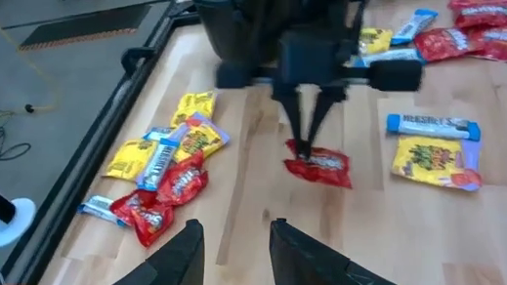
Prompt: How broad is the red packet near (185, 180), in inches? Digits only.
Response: 2.8

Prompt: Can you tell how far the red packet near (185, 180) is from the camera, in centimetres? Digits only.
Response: 42.3

